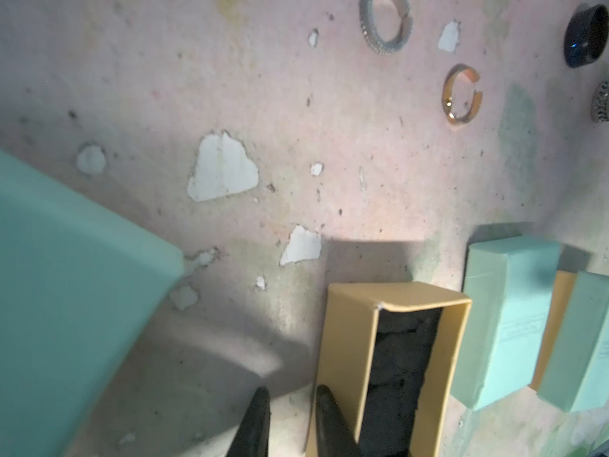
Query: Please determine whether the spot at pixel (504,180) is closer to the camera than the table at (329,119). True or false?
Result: False.
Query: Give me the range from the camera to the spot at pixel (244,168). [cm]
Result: It's 7.6 cm away.
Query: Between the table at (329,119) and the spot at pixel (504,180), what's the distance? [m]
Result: About 0.103 m, straight-line.
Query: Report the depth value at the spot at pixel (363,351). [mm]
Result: Roughly 79 mm from the viewpoint.
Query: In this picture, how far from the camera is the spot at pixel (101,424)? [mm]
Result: 68 mm or so.
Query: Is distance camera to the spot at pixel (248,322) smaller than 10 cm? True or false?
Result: True.
